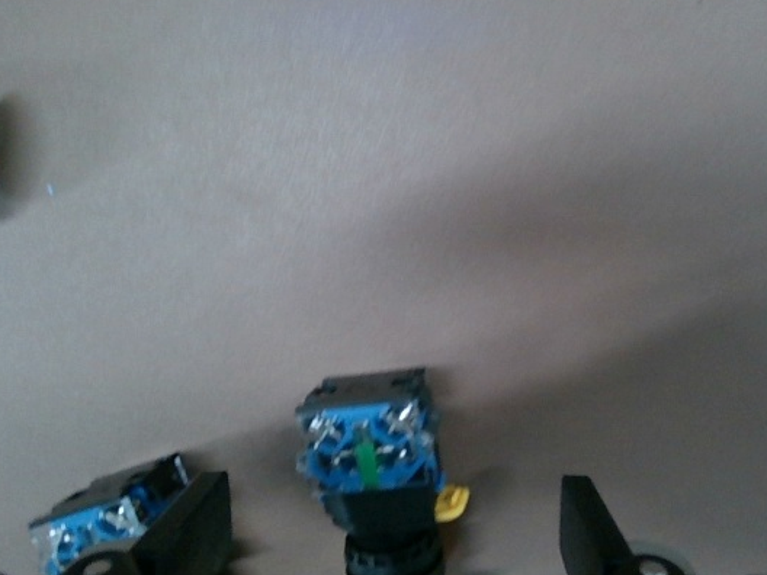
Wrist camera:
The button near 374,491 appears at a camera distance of 0.149m.
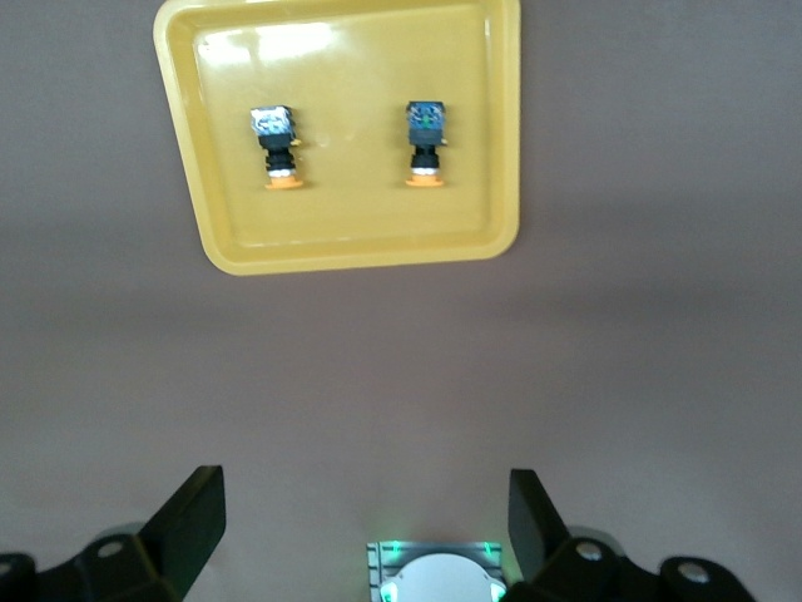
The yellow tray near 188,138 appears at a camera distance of 0.474m.
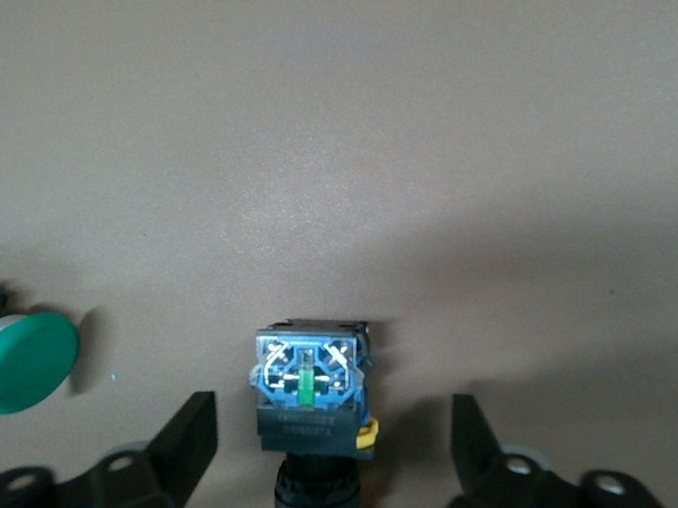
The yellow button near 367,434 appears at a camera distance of 0.143m.
